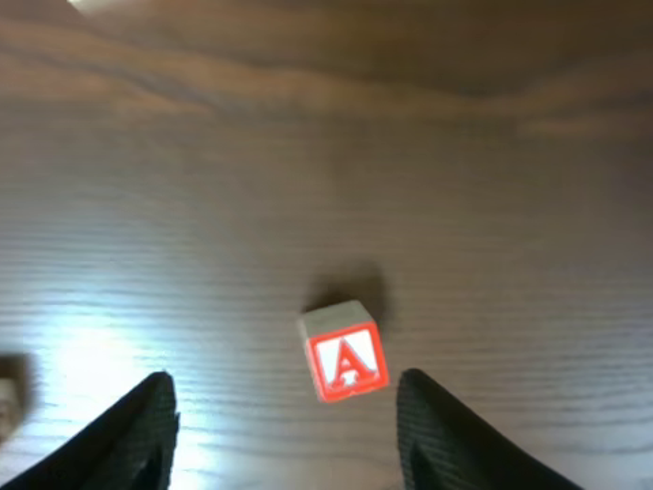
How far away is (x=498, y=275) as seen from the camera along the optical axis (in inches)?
8.72

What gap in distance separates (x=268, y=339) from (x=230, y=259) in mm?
43

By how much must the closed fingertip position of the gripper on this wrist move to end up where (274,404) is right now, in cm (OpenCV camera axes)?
(-1.6, 4.4, 12.0)

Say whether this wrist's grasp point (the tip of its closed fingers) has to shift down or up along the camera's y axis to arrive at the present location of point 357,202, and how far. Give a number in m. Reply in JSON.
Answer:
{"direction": "up", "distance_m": 0.054}

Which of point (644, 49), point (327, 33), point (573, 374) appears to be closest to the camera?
point (327, 33)

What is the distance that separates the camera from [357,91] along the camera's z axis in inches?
7.65

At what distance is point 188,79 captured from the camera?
18.1 cm

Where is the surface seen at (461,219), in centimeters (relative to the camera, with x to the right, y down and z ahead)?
(6.2, -1.2, 21.3)

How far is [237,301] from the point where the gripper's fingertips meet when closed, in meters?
0.112

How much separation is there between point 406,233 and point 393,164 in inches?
1.28

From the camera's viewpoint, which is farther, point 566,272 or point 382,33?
point 566,272

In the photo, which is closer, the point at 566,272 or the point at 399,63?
the point at 399,63

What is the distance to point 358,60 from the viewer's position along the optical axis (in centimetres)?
19.2

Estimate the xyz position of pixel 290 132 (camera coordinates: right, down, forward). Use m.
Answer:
(-0.016, -0.049, 0.192)

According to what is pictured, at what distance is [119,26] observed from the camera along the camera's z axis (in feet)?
0.566

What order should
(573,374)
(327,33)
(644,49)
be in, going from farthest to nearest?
(573,374)
(644,49)
(327,33)

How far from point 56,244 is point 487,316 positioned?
0.671 ft

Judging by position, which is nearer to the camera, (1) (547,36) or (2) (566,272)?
(1) (547,36)

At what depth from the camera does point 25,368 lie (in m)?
0.190

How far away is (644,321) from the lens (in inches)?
9.42

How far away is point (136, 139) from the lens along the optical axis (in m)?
0.181

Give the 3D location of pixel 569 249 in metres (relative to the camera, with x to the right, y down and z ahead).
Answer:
(0.116, 0.002, 0.225)

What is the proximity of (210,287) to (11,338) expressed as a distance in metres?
0.094

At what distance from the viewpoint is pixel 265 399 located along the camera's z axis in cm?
21.3

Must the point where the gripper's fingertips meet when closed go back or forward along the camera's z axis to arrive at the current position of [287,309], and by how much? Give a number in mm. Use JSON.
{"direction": "forward", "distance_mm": 112}

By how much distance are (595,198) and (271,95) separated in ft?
0.526

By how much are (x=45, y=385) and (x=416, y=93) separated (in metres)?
0.217
